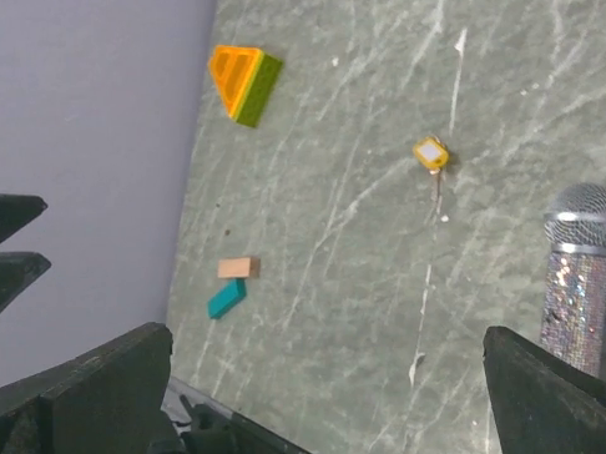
What is the forward (approach-axis) distance from the jaw tips to the yellow cube located at (429, 149)?

approx. 315 mm

Test item: indicate whether the yellow cube located at (429, 149) is located left or right of the gripper.

right

